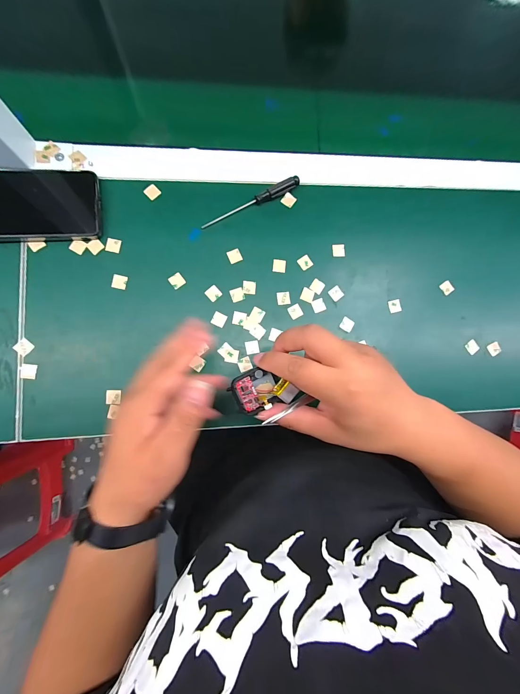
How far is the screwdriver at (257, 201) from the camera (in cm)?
34.5
